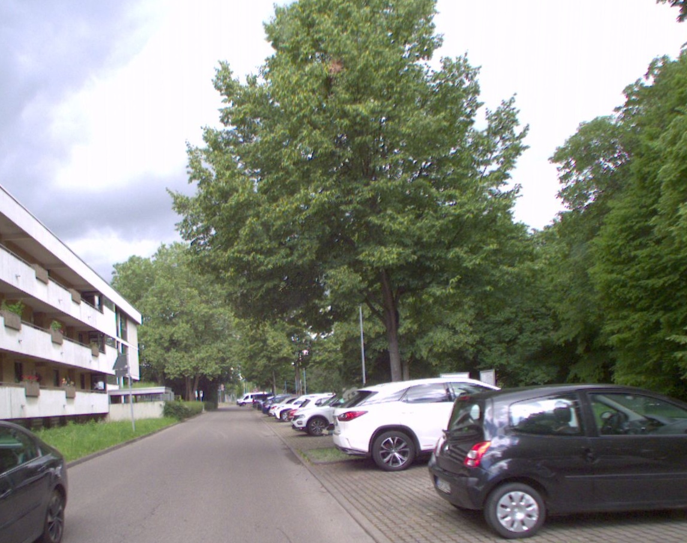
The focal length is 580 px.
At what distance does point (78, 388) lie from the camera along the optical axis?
35.1 m

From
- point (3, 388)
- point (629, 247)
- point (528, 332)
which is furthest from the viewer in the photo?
point (528, 332)

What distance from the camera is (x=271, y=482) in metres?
10.2

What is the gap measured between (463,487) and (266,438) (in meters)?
16.3

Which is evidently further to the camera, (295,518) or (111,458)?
(111,458)

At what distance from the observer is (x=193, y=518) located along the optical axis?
6876 millimetres

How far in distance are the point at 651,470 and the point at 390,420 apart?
545 centimetres

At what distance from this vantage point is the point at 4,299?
24.7 metres

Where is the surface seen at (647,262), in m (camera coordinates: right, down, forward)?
(11.82, -0.05, 26.88)

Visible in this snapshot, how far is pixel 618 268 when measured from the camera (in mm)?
28924

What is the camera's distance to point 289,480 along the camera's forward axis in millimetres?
10461

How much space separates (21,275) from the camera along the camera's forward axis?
23.4 meters

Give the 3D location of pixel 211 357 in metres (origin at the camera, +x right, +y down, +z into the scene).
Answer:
(-16.16, 9.91, 68.72)

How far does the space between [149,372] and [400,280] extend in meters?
65.5

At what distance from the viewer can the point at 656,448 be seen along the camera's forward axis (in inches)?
239

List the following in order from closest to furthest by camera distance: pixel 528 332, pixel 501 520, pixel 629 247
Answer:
1. pixel 501 520
2. pixel 629 247
3. pixel 528 332

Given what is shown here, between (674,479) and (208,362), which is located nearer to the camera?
(674,479)

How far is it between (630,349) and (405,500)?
23.8m

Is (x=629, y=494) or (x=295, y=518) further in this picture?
(x=295, y=518)

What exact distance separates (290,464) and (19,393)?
14777mm

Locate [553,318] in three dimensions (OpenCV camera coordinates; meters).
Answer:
(15.81, 4.00, 49.71)

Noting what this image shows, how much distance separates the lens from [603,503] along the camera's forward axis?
19.3 ft

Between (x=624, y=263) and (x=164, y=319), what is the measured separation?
56620mm
